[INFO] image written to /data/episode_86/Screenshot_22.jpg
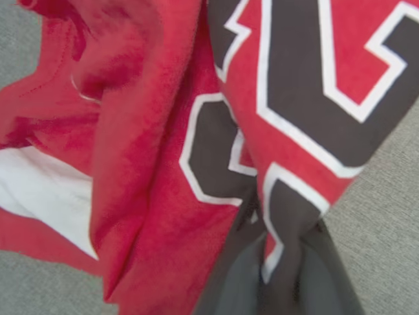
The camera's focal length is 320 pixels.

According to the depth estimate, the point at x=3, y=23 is 23cm from the camera.
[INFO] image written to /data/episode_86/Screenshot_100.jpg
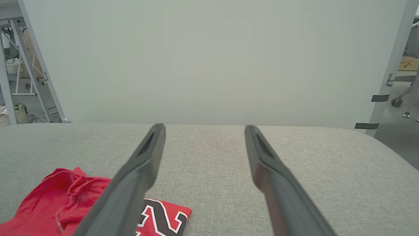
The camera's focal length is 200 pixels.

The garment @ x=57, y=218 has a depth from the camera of 22cm.
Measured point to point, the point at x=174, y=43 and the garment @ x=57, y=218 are 55cm apart.
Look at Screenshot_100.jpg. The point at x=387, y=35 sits 53cm from the camera.
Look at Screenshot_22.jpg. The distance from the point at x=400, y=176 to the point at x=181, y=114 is 14cm.
